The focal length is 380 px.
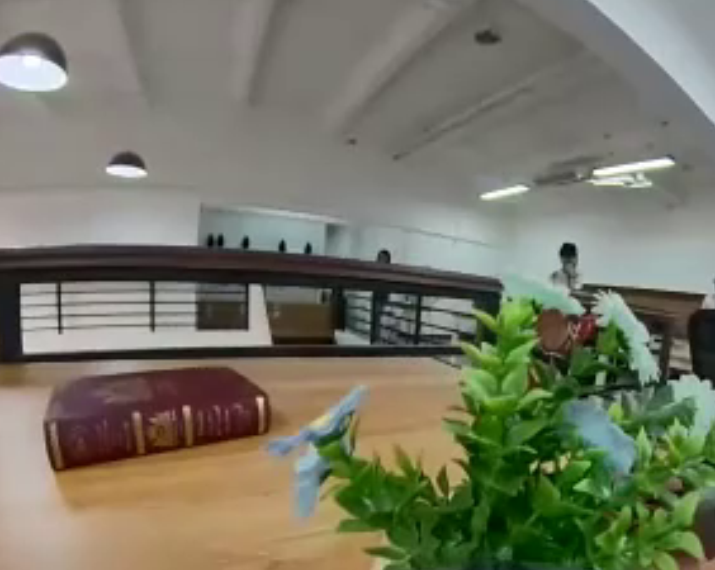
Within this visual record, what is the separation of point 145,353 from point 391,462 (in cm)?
71.3

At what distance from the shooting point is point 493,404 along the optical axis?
4.45 inches

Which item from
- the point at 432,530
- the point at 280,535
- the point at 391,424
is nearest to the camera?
the point at 432,530

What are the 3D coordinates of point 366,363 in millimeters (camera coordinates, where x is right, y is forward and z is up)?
(15, 823, -165)

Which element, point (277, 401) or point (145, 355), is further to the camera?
point (145, 355)

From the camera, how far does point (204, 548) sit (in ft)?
0.719

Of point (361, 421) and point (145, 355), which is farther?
point (145, 355)

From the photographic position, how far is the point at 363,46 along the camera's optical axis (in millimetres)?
3863

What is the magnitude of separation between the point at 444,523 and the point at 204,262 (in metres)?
0.864

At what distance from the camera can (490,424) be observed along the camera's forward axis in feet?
0.366

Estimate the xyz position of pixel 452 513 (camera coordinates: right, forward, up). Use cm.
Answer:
(2.7, 10.8, -7.4)

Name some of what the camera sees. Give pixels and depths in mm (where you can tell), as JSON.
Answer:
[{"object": "dark red book", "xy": [158, 416], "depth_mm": 359}, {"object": "leaves", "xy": [541, 464]}]

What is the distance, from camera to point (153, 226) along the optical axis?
5635 millimetres

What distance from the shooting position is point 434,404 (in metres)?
0.549

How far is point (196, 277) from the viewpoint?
2.934 feet

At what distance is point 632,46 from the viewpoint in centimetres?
132.1

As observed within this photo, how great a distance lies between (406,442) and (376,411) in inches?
4.28

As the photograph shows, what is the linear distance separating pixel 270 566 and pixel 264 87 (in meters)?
5.572
